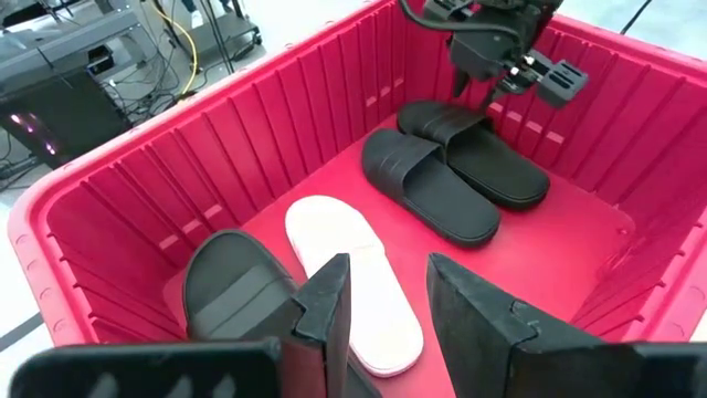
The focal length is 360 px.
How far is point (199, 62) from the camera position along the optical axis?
2483 millimetres

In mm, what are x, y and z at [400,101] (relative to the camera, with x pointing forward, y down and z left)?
(615, -174, -76)

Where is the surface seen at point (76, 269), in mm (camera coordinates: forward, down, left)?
(282, 53, 223)

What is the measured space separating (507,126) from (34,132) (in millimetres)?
2277

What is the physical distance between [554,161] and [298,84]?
37.0cm

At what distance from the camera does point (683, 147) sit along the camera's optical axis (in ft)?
1.235

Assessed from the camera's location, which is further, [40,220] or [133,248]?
[133,248]

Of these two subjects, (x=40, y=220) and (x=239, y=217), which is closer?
(x=40, y=220)

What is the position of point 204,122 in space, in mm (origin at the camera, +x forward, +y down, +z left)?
(374, -84, 159)

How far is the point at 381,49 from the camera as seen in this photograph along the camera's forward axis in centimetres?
50.6

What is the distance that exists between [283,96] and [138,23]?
233.7 centimetres

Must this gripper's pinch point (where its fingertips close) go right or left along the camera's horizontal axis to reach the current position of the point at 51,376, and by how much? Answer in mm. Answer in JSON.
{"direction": "left", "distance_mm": 40}

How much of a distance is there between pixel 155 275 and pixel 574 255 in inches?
20.57

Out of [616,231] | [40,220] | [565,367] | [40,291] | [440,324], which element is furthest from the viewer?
[616,231]

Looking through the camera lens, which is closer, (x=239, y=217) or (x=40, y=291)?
(x=40, y=291)

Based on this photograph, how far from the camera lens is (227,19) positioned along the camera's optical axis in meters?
2.669

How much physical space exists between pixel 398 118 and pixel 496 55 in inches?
10.93

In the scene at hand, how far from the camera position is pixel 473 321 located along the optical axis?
73 mm

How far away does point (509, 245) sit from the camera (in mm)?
460

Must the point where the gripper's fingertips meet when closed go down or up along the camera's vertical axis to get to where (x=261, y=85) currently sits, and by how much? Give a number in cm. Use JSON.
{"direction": "up", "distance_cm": 14.8}

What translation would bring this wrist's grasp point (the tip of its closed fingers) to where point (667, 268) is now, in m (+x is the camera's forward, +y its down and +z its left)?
(0.131, 0.026, -0.201)

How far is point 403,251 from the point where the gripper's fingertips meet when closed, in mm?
366

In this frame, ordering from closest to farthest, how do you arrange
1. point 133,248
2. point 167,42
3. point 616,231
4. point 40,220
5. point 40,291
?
point 40,291 < point 40,220 < point 133,248 < point 616,231 < point 167,42

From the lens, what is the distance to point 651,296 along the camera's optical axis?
0.752ft

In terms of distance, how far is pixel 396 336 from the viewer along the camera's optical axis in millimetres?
377

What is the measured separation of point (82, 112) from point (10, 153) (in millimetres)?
578

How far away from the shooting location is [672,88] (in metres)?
0.359
